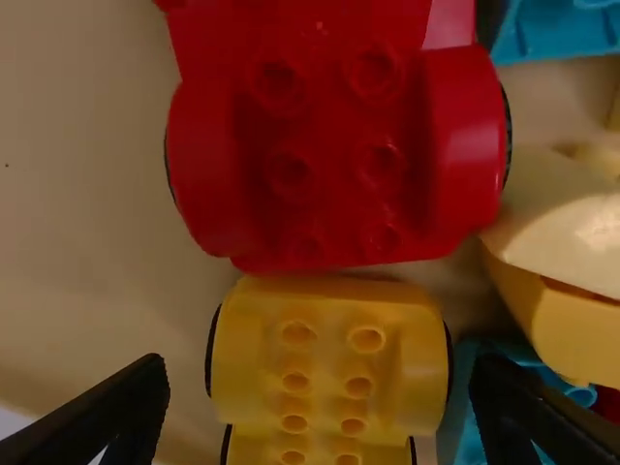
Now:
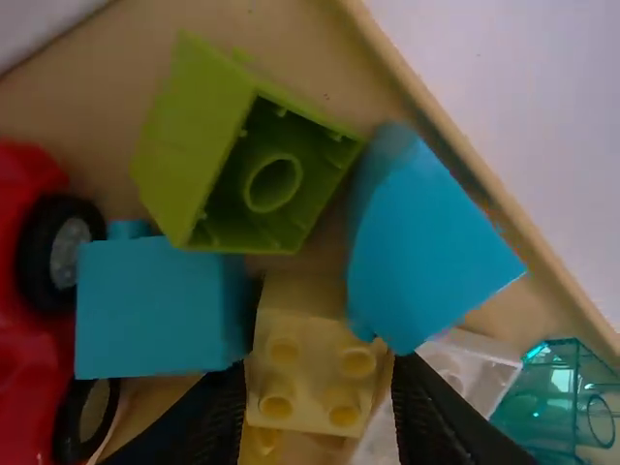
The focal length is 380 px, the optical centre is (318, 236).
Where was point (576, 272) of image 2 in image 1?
out of view
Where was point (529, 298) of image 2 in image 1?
out of view
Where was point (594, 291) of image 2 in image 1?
out of view
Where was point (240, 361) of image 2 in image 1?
on the gripper
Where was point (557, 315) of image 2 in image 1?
out of view
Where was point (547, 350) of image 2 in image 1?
out of view
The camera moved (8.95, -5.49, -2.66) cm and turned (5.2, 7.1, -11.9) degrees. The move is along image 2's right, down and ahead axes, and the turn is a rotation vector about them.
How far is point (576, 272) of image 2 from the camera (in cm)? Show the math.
Same point in image 1: out of view, so can't triangulate
Estimated depth ≈ 10.6 cm
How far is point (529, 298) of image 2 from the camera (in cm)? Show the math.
Same point in image 1: out of view, so can't triangulate
Estimated depth ≈ 10.9 cm
